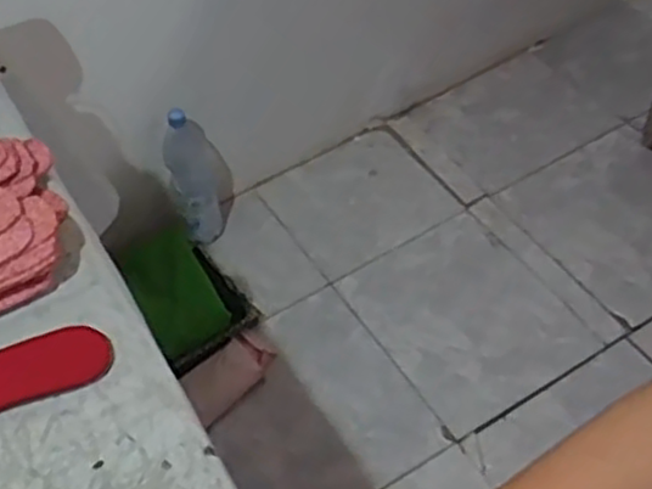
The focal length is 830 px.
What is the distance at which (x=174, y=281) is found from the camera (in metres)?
1.573

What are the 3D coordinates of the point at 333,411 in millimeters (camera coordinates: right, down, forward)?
(14, 308, 1536)

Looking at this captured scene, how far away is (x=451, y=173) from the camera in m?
1.841

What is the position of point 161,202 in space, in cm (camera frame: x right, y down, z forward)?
(-32.8, -8.4, 163.6)

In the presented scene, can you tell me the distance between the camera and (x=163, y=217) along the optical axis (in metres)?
1.630

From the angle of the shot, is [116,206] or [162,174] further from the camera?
[162,174]

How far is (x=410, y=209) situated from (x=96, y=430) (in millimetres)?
1218

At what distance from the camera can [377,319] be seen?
64.46 inches

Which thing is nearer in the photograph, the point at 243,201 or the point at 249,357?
the point at 249,357

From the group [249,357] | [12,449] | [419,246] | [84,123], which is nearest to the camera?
[12,449]

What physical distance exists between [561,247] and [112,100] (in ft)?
3.038

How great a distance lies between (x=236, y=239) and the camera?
1.745 metres

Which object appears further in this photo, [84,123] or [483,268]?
[483,268]

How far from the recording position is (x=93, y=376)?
70.9 centimetres

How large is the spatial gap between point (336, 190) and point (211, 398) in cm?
55.9

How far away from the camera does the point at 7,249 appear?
722mm

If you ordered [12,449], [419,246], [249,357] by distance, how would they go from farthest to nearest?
[419,246] → [249,357] → [12,449]

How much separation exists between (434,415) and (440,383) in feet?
0.204

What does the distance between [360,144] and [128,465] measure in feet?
4.330

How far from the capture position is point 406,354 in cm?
158.8

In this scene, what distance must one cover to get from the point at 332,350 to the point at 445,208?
431 millimetres

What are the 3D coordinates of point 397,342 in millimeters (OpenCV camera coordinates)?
(135, 187, 1603)

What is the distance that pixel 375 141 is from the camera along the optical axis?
6.219ft
